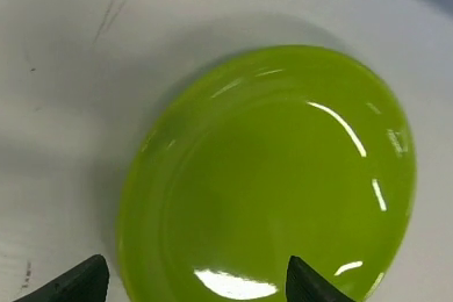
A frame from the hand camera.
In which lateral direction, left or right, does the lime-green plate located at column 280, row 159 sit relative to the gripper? right
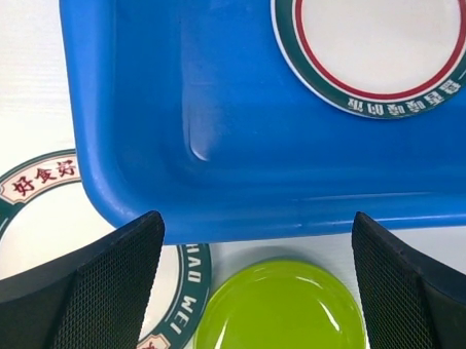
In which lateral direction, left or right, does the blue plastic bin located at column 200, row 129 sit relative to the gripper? left
